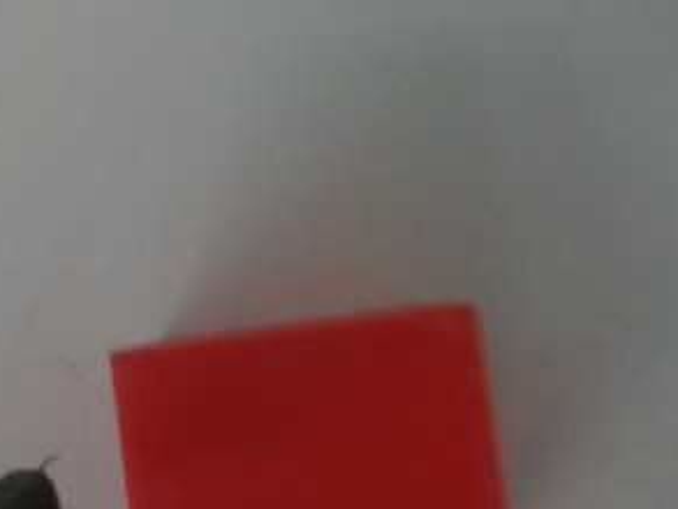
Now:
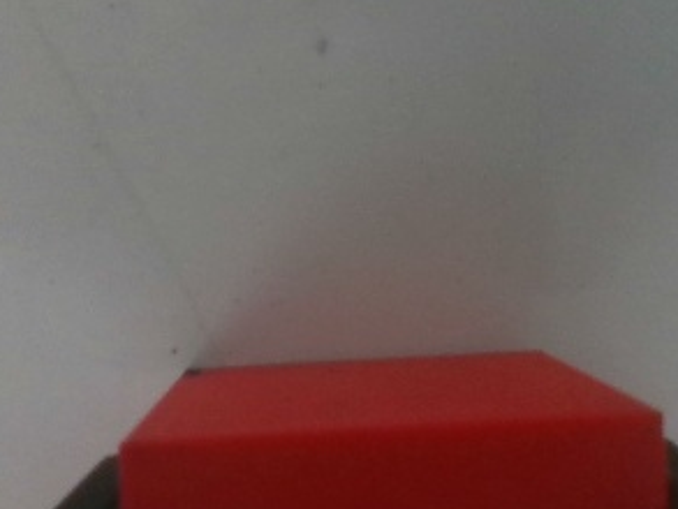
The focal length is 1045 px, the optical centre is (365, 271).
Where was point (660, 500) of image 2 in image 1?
on the gripper
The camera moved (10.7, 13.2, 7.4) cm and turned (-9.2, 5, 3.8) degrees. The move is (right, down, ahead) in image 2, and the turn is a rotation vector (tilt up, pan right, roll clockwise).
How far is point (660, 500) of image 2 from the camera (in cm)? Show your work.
Match in image 1: it moves with the camera, so can't triangulate
Depth by eye ≈ 10.2 cm
